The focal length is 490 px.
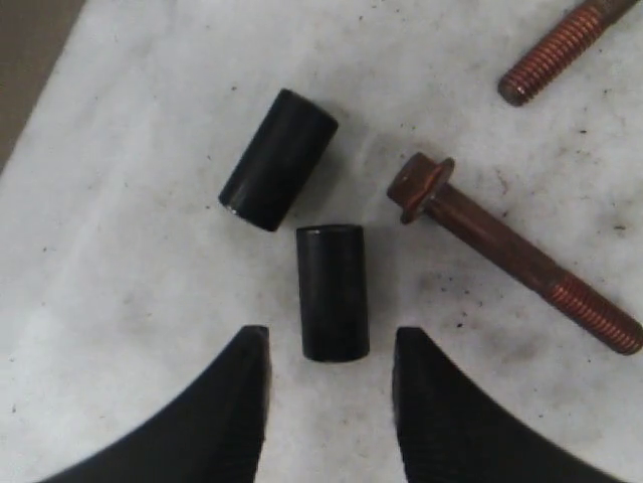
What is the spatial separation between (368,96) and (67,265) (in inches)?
3.95

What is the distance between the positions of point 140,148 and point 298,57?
0.171 feet

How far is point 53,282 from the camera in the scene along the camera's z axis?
0.487 feet

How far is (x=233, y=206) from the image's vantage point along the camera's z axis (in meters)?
0.126

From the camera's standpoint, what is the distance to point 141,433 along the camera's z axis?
0.072 meters

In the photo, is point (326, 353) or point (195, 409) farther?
point (326, 353)

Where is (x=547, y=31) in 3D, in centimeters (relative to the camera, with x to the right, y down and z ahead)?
(5.8, -4.9, 13.0)

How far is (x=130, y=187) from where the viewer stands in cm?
14.4

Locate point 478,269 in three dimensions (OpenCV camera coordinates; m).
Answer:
(0.043, 0.013, 0.136)

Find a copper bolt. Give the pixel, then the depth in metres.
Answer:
(512, 266), 0.126 metres

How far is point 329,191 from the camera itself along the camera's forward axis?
138 mm

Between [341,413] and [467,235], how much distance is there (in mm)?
62

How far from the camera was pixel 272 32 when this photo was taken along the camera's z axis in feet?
0.451

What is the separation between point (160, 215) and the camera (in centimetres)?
14.4

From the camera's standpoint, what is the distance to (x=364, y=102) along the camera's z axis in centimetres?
13.6

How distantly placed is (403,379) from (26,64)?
12.4cm
